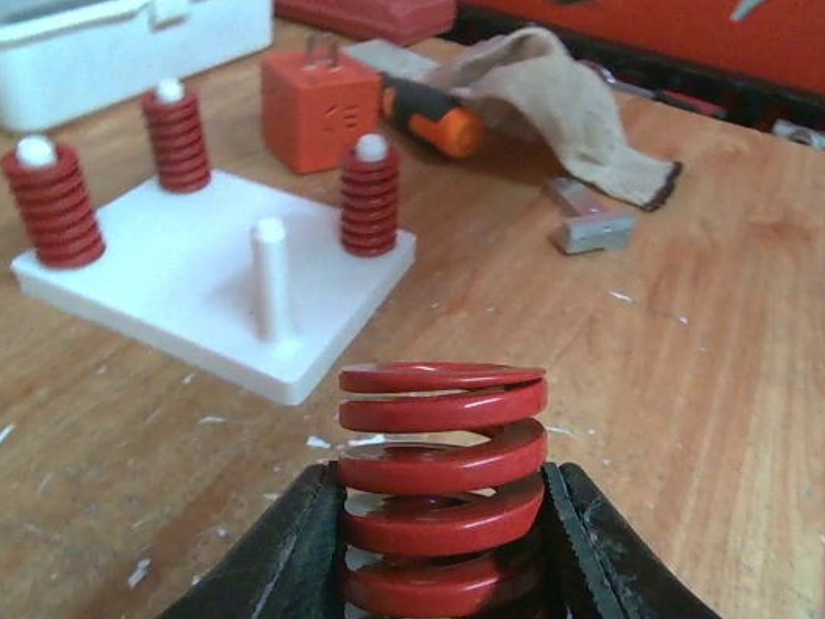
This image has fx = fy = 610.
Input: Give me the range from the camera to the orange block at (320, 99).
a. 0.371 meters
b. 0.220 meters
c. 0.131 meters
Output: a.
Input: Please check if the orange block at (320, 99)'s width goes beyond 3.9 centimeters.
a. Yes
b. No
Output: a.
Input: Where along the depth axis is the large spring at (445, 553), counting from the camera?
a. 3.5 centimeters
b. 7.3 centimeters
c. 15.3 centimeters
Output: b.
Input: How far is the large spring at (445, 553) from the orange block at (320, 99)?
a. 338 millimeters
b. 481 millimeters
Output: a.
